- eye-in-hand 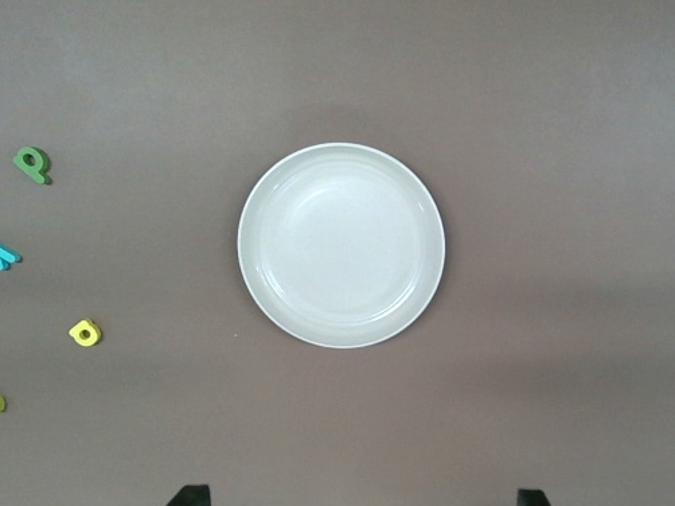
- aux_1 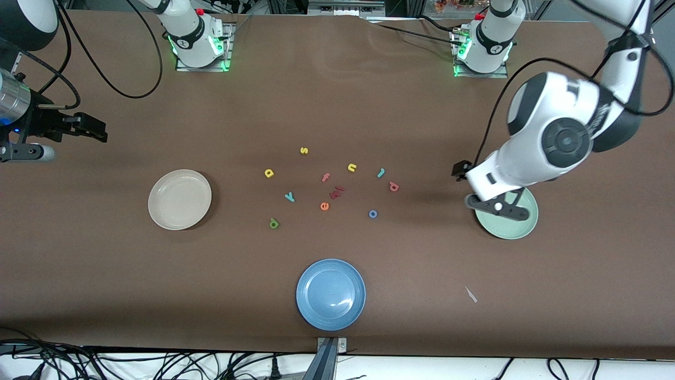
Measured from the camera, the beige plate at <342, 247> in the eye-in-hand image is 0.517 metres away.
